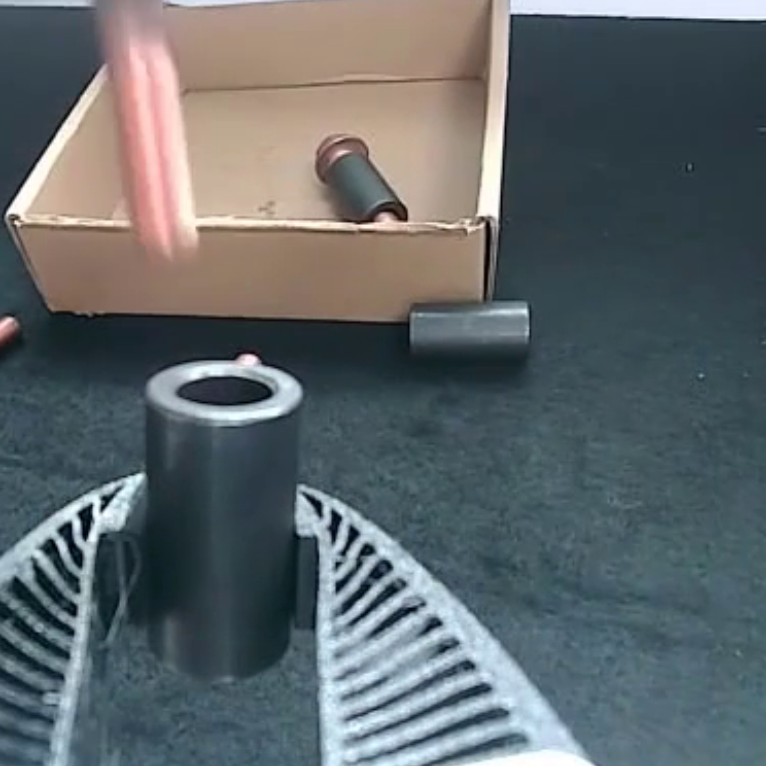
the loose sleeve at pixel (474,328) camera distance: 27.3 centimetres
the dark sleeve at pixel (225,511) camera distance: 11.6 centimetres
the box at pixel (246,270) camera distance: 29.0 centimetres
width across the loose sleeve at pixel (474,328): 1.6 centimetres
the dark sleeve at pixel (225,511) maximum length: 4.3 centimetres
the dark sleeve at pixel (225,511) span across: 1.9 centimetres
